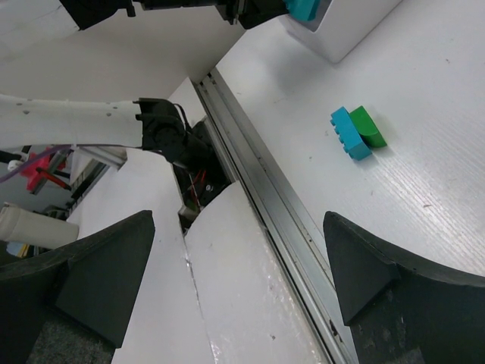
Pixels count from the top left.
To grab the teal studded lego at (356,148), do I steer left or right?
Right.

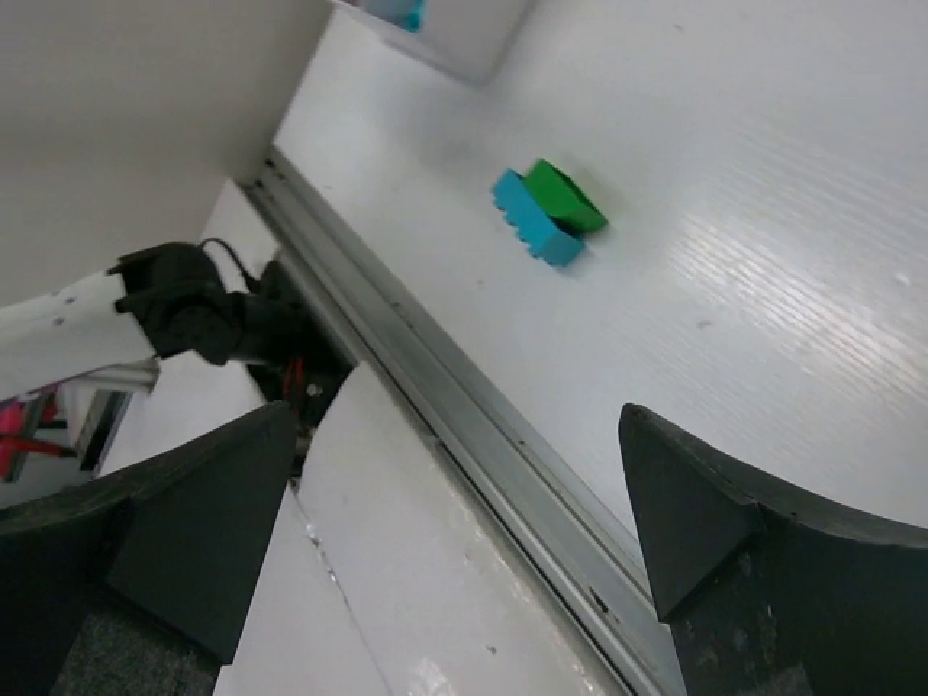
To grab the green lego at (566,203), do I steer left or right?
Right.

